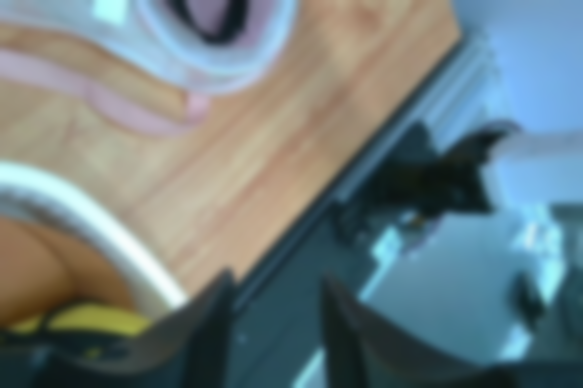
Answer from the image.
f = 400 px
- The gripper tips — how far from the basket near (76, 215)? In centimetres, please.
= 15.3
